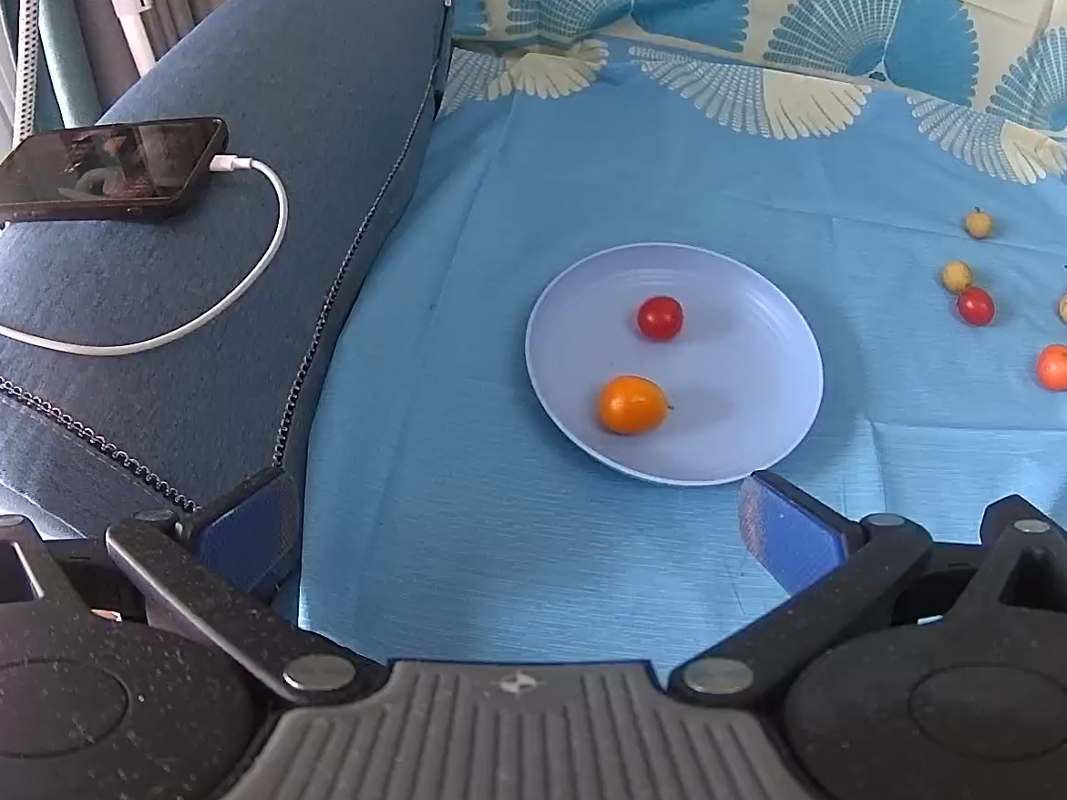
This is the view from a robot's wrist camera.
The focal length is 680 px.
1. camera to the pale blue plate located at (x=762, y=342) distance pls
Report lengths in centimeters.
45.1 centimeters from the camera.
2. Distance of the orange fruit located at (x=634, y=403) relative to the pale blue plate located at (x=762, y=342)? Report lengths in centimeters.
About 12.2 centimeters apart.
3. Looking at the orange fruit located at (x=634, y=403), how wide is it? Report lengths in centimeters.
Roughly 4.3 centimeters.
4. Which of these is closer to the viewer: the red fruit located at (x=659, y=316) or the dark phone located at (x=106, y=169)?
The dark phone is closer.
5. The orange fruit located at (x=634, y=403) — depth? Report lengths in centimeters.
39.1 centimeters, roughly.
